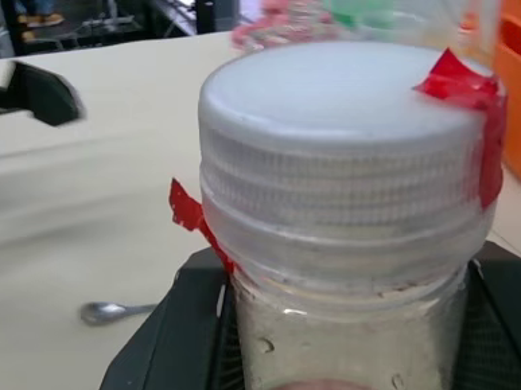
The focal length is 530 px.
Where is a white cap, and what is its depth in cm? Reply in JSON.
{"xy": [341, 174], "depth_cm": 5.7}
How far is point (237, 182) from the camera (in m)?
0.06
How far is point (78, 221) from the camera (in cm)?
39.4
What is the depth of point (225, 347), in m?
0.07
